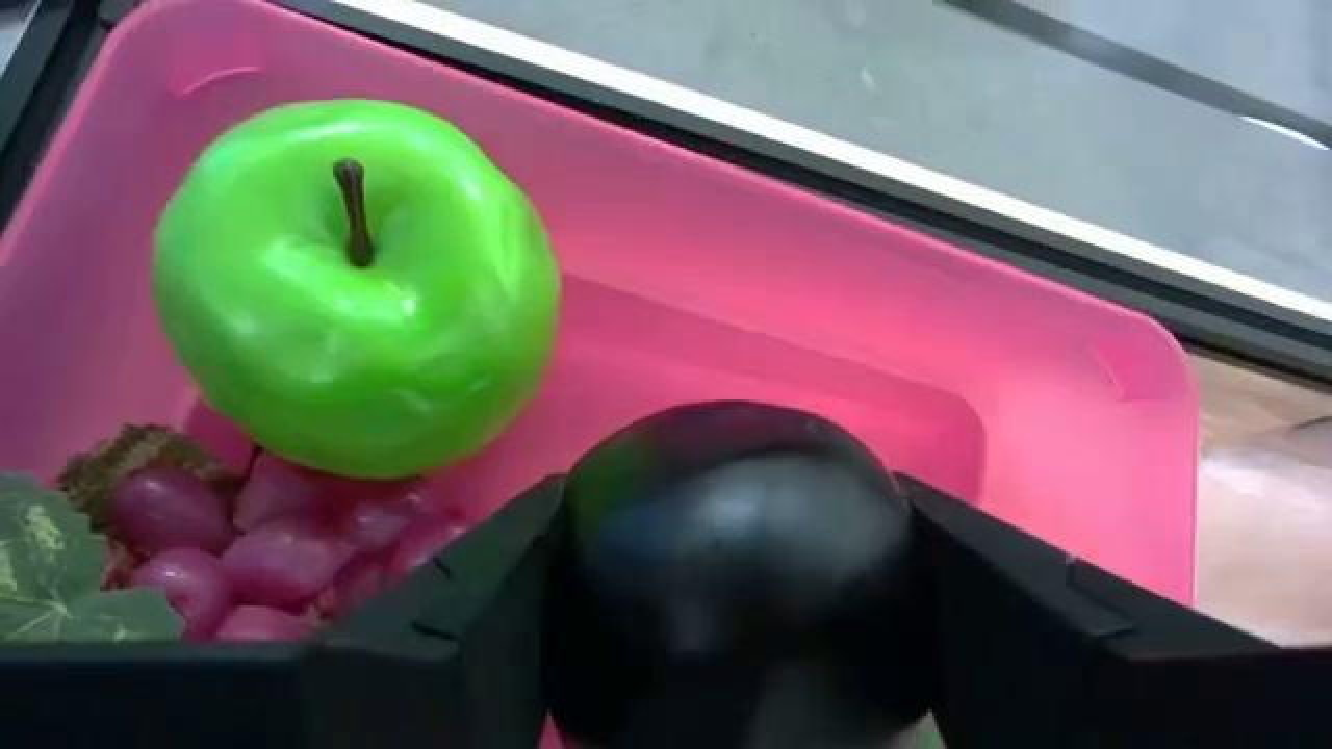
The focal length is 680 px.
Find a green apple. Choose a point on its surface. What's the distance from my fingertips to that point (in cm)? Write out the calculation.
Where the fingertips would meet: at (734, 498), depth ≈ 11.0 cm
Green apple: at (359, 273), depth ≈ 12.5 cm
Ahead = object depth − fingertip depth = 12.5 − 11.0 = 1.5 cm
Right of the fingertips ≈ -6.8 cm
Down from the fingertips ≈ -3.9 cm
Distance = √(ahead² + right² + down²) = √(1.5² + (-6.8)² + (-3.9)²) = 8.0 cm
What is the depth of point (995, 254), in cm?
23.5
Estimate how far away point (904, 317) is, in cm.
20.0
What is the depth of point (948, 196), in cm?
23.2
